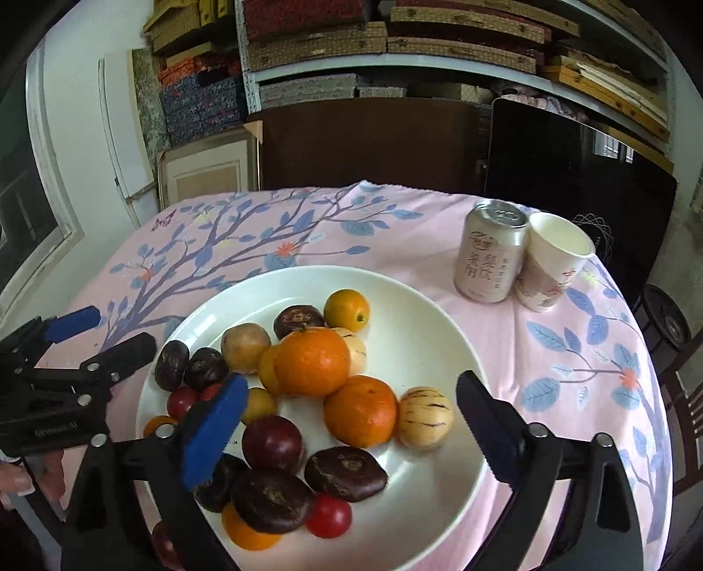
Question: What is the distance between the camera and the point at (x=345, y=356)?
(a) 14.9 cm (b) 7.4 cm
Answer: a

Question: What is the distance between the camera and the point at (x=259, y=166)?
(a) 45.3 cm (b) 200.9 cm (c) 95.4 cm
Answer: c

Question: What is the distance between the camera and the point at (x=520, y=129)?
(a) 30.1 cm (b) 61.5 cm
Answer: b

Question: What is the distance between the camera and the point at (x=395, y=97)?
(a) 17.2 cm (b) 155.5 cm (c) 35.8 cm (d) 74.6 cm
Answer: d

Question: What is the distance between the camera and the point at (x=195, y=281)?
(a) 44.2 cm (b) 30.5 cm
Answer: b

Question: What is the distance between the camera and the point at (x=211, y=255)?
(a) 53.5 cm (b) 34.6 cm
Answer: b

